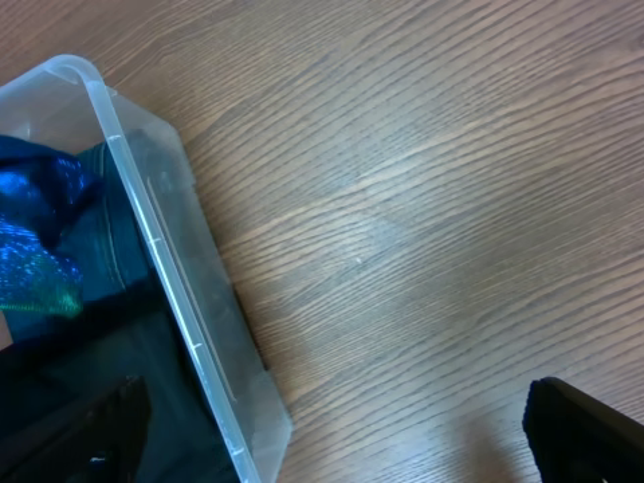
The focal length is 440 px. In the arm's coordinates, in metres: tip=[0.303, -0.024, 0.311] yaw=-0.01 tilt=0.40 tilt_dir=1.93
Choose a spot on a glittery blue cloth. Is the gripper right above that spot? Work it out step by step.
Glittery blue cloth: pixel (6, 189)
Where the gripper would land: (390, 256)
Offset right in the image ≈ -0.270 m
Offset up in the image ≈ 0.057 m
Image right, in the arm's axes = (cos(yaw), sin(yaw)) = (cos(-0.01), sin(-0.01)) = (1.000, -0.010)
Image up, in the arm's axes = (-sin(yaw), cos(yaw)) = (0.010, 1.000)
Move = offset right * image right + offset up * image up = -0.270 * (1.000, -0.010) + 0.057 * (0.010, 1.000) = (-0.269, 0.060) m
Goal = tip + move = (0.303, -0.024) + (-0.269, 0.060) = (0.034, 0.036) m
Distance to move = sqrt((-0.269)^2 + 0.060^2) = 0.276 m
Lined up (within 0.02 m)? 0.276 >= 0.02, so no
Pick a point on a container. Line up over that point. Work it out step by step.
Container: pixel (55, 108)
Where the gripper would land: (390, 256)
Offset right in the image ≈ -0.273 m
Offset up in the image ≈ 0.128 m
Image right, in the arm's axes = (cos(yaw), sin(yaw)) = (cos(-0.01), sin(-0.01)) = (1.000, -0.010)
Image up, in the arm's axes = (-sin(yaw), cos(yaw)) = (0.010, 1.000)
Move = offset right * image right + offset up * image up = -0.273 * (1.000, -0.010) + 0.128 * (0.010, 1.000) = (-0.272, 0.131) m
Goal = tip + move = (0.303, -0.024) + (-0.272, 0.131) = (0.031, 0.107) m
Distance to move = sqrt((-0.272)^2 + 0.131^2) = 0.302 m
Lined up before moving (within 0.02 m)? 0.302 >= 0.02, so no
